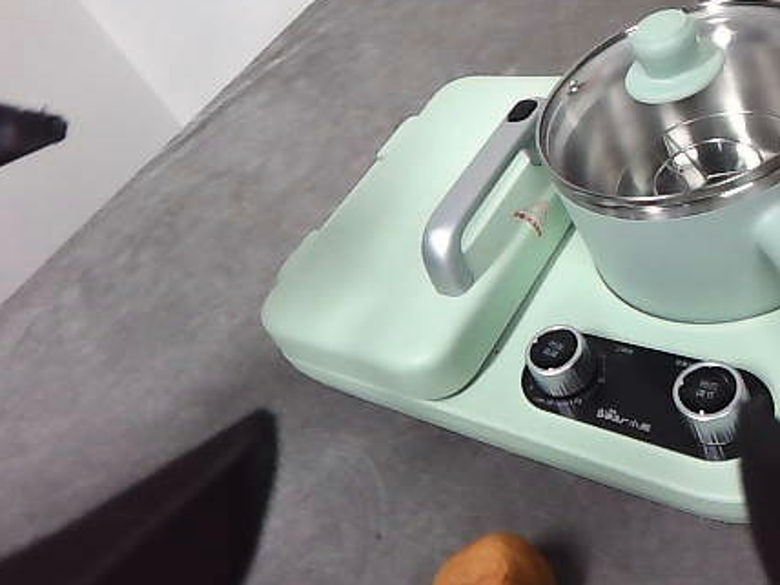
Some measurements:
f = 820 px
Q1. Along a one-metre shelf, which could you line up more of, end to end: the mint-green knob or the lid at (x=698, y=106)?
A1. the mint-green knob

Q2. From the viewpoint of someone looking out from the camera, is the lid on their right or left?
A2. right

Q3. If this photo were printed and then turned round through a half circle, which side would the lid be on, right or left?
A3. left

